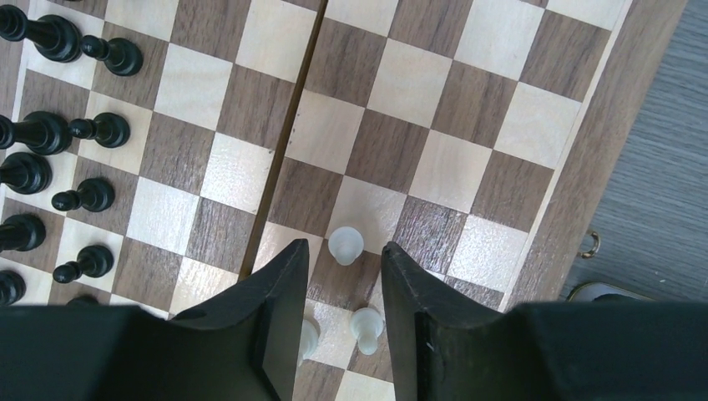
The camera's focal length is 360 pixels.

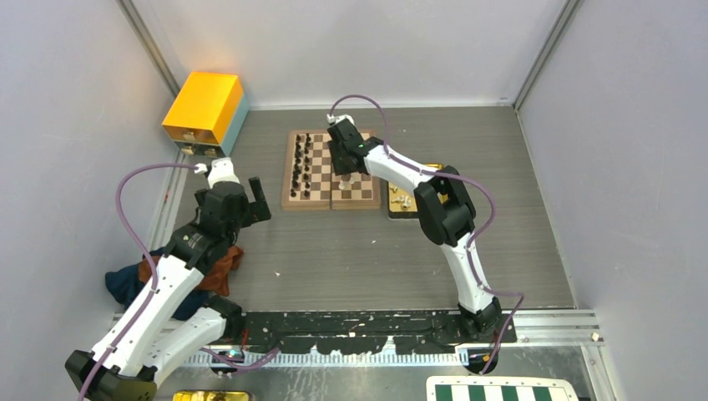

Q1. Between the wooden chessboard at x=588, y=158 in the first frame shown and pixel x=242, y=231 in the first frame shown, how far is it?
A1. 6.3 inches

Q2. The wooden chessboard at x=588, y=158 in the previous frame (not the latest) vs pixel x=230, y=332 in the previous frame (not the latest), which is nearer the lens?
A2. Pixel x=230, y=332 in the previous frame (not the latest)

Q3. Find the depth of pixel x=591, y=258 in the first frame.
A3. 7.6 inches

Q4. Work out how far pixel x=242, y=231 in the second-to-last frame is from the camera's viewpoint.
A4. 6.6 inches

